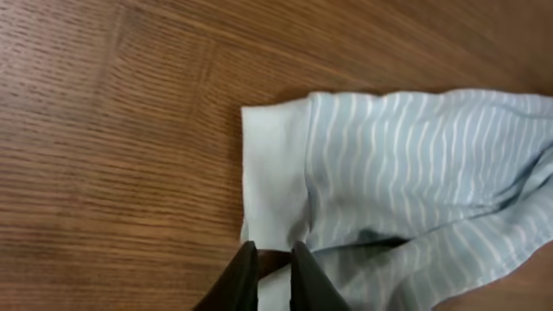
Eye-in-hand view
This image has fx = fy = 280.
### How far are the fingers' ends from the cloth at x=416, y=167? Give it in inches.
4.7

